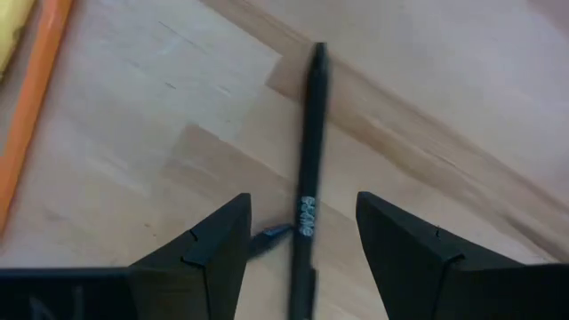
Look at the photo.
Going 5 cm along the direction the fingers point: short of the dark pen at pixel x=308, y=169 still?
Nope
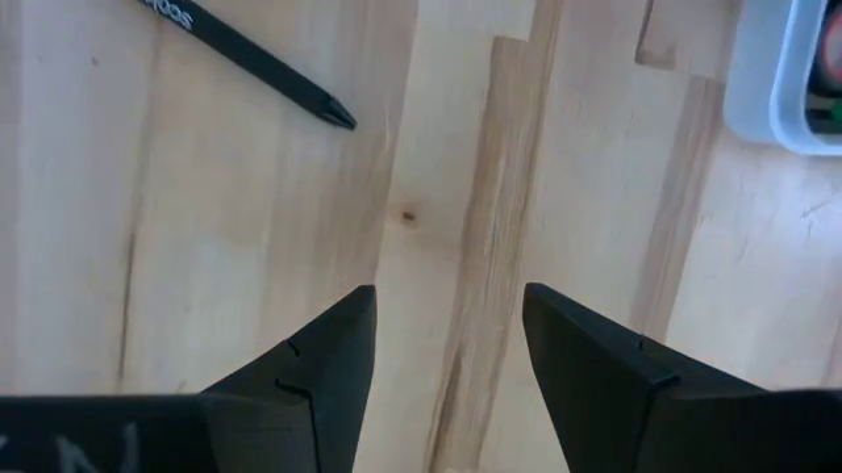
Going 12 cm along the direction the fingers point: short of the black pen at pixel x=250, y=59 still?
Nope
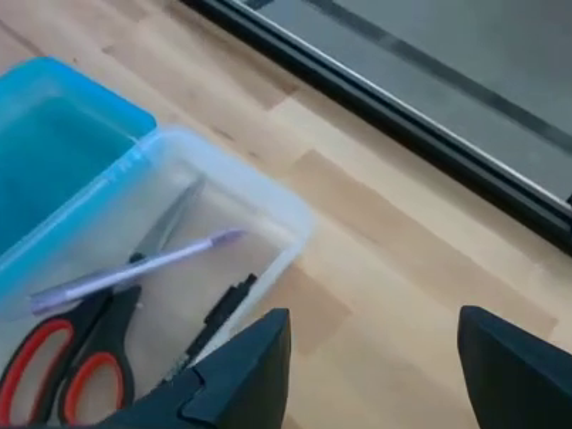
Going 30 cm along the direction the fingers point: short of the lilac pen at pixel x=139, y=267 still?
Nope
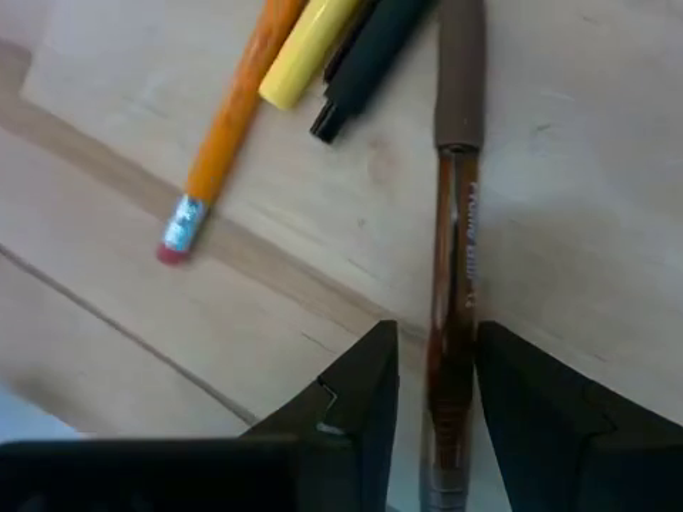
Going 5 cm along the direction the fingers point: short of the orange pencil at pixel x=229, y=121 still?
Nope
